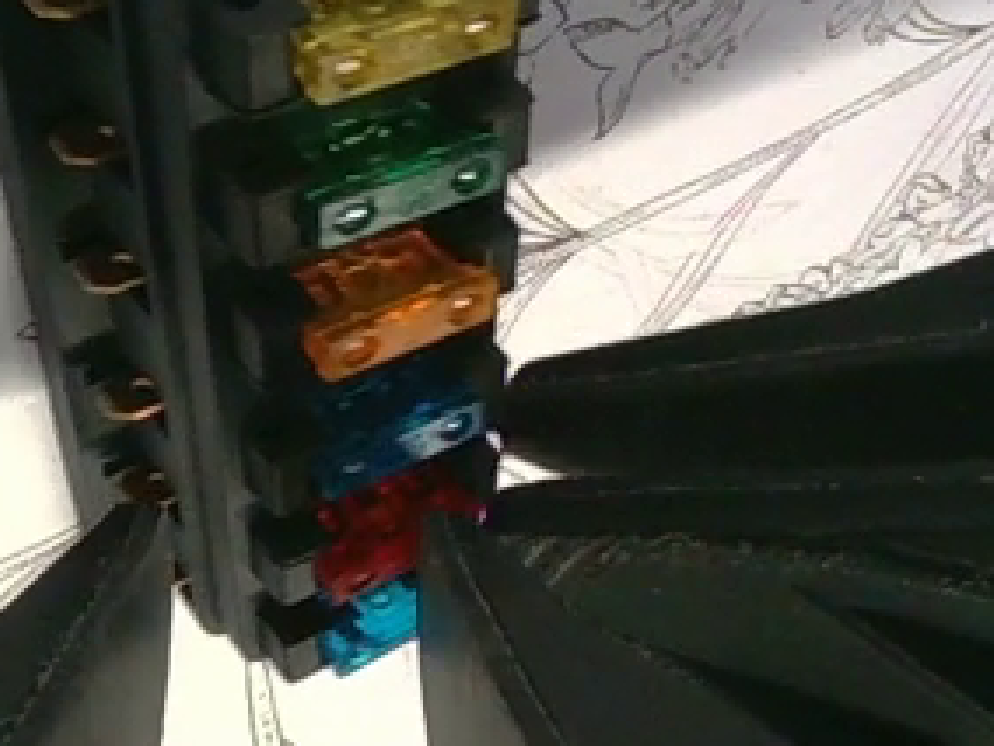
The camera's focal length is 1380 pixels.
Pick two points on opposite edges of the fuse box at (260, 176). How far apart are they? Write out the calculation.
Real span ≈ 5.0 cm
Endpoints: (15, 229), (528, 119)
Apparent span = sqrt((528 - 15)^2 + (229 - 119)^2) = 525 px
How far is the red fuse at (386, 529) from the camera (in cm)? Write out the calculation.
Real span ≈ 1.9 cm
Endpoints: (316, 563), (468, 491)
Apparent span = sqrt((468 - 316)^2 + (563 - 491)^2) = 168 px
Depth = focal length * real span / apparent span = 1380 * 1.9 / 168 = 15.6 cm
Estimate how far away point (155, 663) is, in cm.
14.7
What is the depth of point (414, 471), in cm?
14.8
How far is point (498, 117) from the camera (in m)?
0.120
